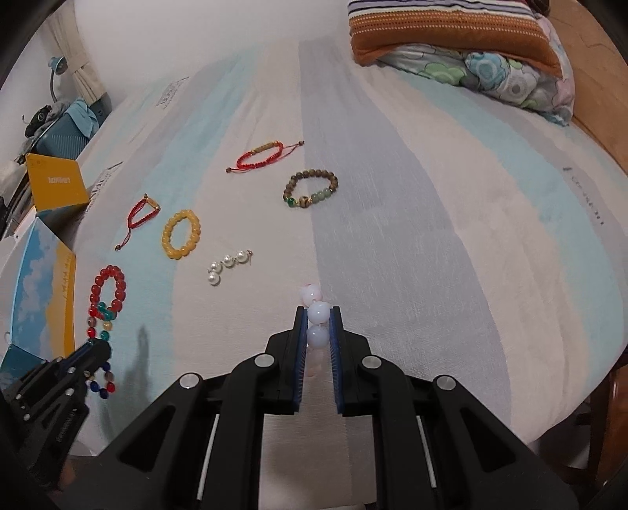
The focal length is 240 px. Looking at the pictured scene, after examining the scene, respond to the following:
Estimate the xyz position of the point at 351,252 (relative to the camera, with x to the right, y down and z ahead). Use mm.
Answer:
(28, -4, 220)

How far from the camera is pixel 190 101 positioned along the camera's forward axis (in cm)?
56.5

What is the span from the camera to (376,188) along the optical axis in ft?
0.86

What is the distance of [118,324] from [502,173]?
54.6cm

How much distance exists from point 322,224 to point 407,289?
0.10 meters

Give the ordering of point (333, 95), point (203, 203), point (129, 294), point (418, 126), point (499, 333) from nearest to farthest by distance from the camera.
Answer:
point (499, 333) → point (129, 294) → point (203, 203) → point (418, 126) → point (333, 95)

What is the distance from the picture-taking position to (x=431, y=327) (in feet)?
0.58

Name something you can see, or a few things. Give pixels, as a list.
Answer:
- pale pink bead bracelet [317, 314]

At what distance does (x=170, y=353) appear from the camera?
0.18m

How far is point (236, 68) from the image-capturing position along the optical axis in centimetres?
66.5

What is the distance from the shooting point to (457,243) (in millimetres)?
216

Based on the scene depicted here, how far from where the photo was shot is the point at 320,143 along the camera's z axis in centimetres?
32.3

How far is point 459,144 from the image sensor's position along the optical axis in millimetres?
309

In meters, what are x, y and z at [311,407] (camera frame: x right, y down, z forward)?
(-0.007, 0.113, 0.155)

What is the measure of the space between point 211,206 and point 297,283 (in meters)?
0.15

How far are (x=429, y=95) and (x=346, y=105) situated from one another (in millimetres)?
235

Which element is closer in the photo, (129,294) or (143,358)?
(143,358)

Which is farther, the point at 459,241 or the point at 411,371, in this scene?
the point at 459,241
